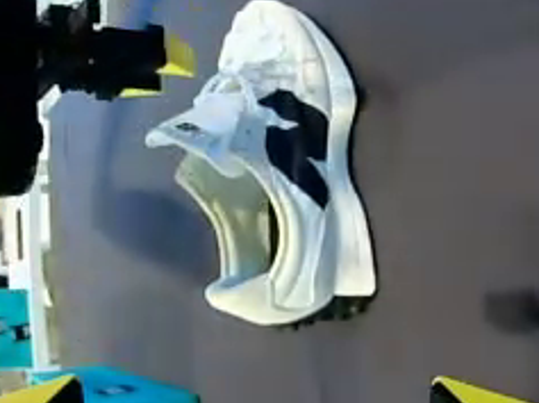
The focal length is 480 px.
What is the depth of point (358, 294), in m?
0.374
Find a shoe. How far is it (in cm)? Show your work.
Position in the image: (264, 135)
Endpoints: (223, 44), (326, 312)
Apparent size = √((326 - 223)² + (312 - 44)²) = 287 px
Actual size ≈ 22.5 cm
Depth = focal length · actual size / apparent size = 480 · 22.5 / 287 = 37.6 cm
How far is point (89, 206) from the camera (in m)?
0.885
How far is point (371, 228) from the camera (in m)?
0.372
